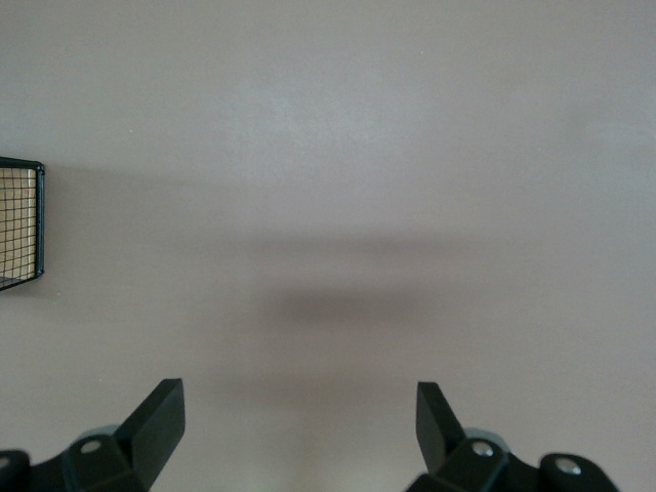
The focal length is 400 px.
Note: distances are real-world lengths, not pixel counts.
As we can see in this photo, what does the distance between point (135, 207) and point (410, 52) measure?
41.6cm

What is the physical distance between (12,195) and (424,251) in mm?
535

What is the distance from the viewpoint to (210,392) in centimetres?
58.5

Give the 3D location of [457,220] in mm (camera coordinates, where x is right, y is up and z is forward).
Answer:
(174, 37, 541)

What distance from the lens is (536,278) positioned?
557 millimetres

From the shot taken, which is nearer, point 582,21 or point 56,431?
point 582,21

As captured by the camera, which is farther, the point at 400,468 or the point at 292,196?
the point at 400,468

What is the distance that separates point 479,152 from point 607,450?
0.503m

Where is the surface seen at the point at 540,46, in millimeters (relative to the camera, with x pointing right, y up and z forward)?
(268, 257, 502)

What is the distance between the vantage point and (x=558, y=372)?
58.2 centimetres

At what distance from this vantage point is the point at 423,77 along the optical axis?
20.00 inches

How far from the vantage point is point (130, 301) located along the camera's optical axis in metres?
0.560

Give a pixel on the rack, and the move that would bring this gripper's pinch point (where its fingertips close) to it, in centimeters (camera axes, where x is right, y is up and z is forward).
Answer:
[21, 219], offset (-39.0, 9.6, 34.5)

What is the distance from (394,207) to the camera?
538mm

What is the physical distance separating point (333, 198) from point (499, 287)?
266 mm

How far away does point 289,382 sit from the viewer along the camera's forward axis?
1.912 feet

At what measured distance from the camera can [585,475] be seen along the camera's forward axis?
0.093m
